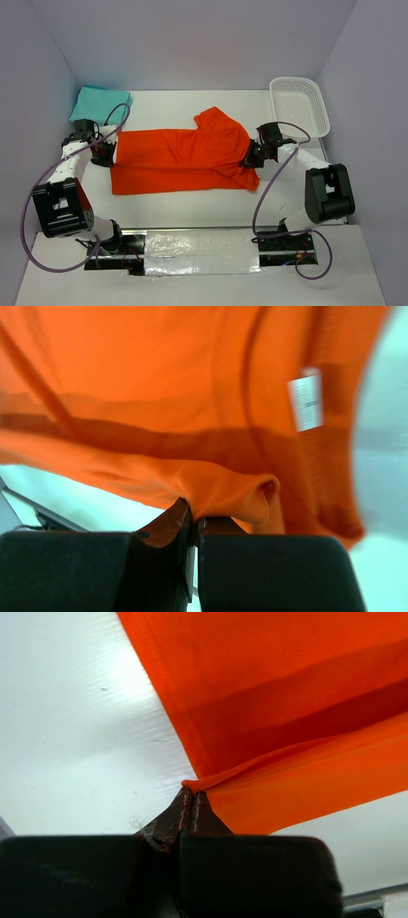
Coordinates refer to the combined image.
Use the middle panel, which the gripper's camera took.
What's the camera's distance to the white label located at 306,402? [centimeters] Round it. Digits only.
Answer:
12
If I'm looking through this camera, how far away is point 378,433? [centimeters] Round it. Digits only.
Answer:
13
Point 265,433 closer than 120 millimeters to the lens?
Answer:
no
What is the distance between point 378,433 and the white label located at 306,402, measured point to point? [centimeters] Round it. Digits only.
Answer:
4
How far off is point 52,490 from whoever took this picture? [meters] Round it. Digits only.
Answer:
0.46
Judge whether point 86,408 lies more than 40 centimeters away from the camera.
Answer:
no
